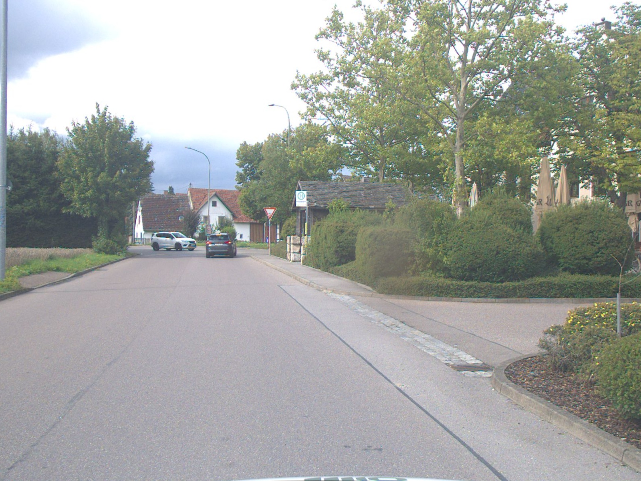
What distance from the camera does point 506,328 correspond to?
10.7 metres

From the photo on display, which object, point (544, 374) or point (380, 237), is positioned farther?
point (380, 237)

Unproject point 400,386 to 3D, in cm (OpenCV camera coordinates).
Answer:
(83, 143, 668)

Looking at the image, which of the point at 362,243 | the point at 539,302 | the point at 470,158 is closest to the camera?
the point at 539,302

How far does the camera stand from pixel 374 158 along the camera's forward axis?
3832 centimetres

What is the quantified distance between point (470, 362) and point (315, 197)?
22.5 metres

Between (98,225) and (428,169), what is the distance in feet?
79.1

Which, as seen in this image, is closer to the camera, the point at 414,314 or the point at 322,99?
the point at 414,314

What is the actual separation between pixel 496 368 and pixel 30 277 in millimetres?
17728

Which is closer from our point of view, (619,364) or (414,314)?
(619,364)

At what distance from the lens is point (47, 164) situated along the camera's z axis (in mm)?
45780

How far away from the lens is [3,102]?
17.3 meters

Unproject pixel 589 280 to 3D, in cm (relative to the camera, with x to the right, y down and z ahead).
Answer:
(626, 90, 1504)

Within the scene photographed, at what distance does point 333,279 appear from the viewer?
20.6 meters

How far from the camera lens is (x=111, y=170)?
42.7 m

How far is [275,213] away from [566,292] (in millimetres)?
28147

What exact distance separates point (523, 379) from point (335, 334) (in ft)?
13.9

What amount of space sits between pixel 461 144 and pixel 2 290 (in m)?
16.5

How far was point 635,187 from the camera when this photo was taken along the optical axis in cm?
2423

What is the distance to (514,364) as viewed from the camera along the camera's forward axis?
7265mm

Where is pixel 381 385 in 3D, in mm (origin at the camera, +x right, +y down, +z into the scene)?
(642, 1439, 6752)

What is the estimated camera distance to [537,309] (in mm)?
13443

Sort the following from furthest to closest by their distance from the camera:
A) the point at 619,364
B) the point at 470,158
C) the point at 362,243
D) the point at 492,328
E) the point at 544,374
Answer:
the point at 470,158
the point at 362,243
the point at 492,328
the point at 544,374
the point at 619,364
